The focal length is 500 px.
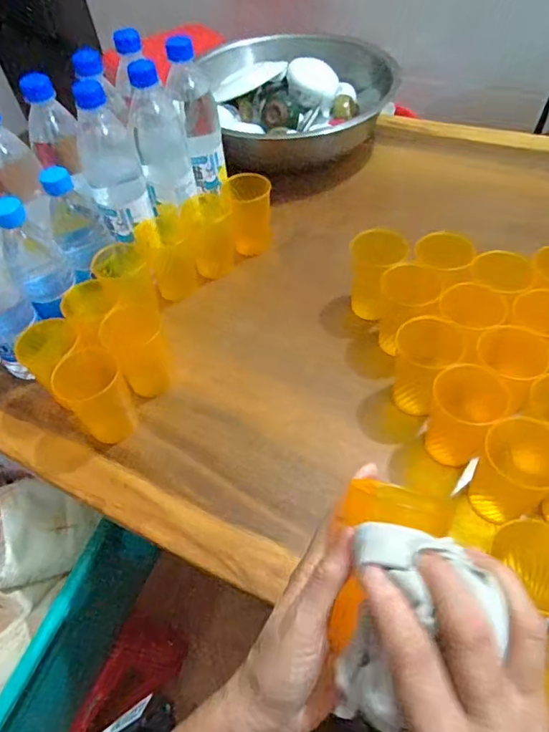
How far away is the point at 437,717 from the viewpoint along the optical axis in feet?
0.705

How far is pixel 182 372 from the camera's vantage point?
0.591 metres

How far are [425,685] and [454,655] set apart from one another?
0.018 m

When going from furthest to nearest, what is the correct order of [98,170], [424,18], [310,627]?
1. [424,18]
2. [98,170]
3. [310,627]

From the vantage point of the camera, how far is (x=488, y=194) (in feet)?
2.642

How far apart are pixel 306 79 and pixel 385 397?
23.18 inches

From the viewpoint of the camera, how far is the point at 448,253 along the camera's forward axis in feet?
1.775

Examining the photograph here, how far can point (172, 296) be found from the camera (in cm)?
66.7

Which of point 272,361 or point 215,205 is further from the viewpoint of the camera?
point 215,205

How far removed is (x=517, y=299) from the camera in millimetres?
503

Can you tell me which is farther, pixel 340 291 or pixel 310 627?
pixel 340 291

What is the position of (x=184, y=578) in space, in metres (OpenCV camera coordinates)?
(-0.143, 0.338, 0.797)

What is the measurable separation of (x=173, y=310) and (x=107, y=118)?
0.227m

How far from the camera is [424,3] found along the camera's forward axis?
4.214ft

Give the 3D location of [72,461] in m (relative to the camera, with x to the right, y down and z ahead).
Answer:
(-0.211, 0.100, 0.524)

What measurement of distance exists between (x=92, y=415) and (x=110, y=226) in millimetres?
235

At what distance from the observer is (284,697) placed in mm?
273

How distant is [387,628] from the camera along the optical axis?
23.4 cm

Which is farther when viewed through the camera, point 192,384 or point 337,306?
point 337,306

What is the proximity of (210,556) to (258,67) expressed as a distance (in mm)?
807

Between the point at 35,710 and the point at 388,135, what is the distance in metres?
0.947

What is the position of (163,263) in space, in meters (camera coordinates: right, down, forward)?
(-0.145, -0.134, 0.657)

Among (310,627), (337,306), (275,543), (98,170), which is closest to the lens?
(310,627)
